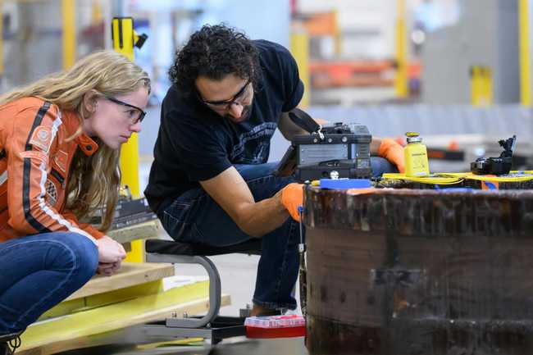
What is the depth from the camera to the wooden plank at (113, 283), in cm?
586.2
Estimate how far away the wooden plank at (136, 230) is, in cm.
646.0
